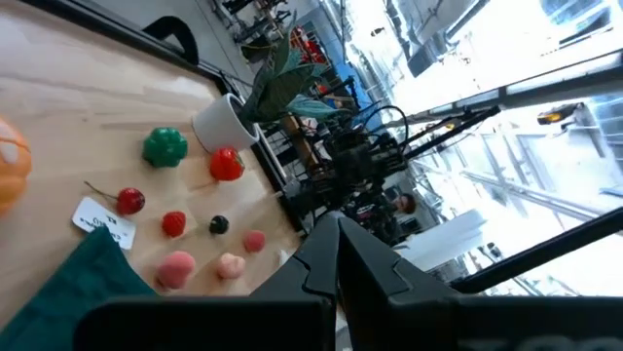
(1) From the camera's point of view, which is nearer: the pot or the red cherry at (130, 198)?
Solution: The red cherry
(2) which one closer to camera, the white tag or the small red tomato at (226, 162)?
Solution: The white tag
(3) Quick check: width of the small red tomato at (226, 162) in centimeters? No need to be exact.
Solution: 5 cm
